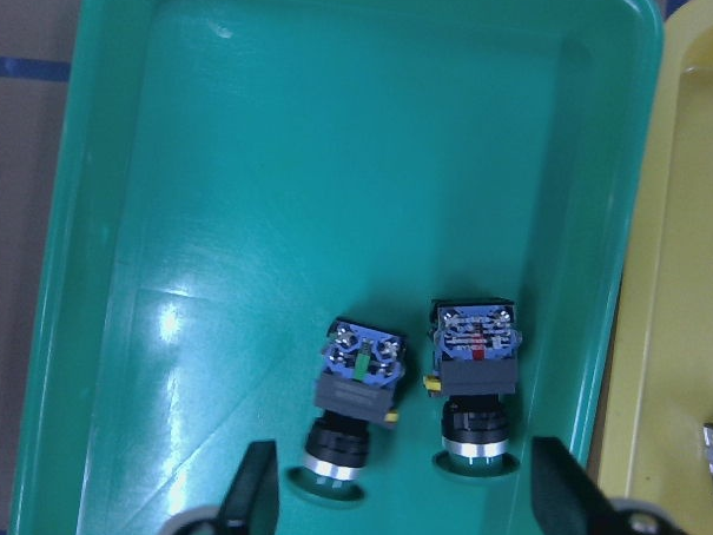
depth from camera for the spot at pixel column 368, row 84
~10.6 in

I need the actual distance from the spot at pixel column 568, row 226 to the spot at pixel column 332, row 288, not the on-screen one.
~4.6 in

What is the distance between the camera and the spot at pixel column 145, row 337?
~10.9 in

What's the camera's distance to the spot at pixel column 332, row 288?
~10.7 in

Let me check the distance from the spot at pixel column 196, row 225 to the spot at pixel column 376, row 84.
~4.4 in

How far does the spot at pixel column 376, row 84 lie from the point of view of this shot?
~10.6 in

